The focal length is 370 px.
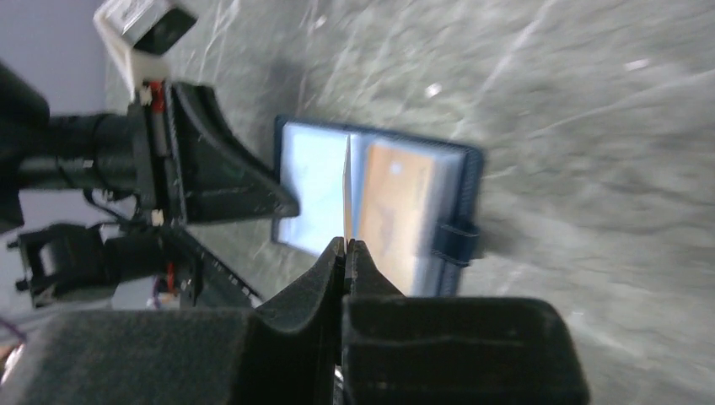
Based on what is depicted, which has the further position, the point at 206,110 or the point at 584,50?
the point at 206,110

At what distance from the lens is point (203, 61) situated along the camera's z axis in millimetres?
389

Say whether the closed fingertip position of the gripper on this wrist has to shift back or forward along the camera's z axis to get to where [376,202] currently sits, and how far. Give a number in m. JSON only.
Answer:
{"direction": "forward", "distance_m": 0.088}

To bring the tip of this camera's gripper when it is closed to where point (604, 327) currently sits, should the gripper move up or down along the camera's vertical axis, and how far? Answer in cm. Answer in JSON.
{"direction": "down", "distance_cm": 4.2}

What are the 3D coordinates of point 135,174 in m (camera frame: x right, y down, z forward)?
(-0.159, -0.018, 0.253)

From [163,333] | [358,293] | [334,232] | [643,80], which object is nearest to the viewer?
[163,333]

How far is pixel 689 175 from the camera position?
0.481ft

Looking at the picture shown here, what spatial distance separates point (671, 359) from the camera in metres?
0.157

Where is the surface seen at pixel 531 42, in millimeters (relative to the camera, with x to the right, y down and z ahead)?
(83, -78, 179)

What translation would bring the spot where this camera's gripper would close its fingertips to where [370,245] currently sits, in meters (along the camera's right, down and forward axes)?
(0.010, 0.011, 0.094)

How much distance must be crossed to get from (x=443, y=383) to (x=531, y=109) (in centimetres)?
18.2

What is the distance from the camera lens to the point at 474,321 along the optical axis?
33 mm

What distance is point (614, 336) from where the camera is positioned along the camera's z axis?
170 mm

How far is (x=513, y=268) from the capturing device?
198 mm

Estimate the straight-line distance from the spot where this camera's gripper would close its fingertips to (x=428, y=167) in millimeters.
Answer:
84

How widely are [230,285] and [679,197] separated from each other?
0.390m

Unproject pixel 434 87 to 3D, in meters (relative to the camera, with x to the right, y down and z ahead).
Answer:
(0.042, -0.067, 0.216)

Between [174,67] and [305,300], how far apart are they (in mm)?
450

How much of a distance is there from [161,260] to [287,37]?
1.123ft

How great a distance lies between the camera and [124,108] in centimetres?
56.8

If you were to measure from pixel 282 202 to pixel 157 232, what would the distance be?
30.1 centimetres

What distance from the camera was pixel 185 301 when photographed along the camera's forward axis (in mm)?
467

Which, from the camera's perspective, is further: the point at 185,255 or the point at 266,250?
the point at 185,255

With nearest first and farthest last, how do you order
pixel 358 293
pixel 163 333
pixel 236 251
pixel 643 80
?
pixel 163 333 → pixel 358 293 → pixel 643 80 → pixel 236 251

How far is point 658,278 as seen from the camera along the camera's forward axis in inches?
6.17

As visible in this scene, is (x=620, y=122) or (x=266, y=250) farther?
(x=266, y=250)

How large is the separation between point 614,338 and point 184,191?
268 mm
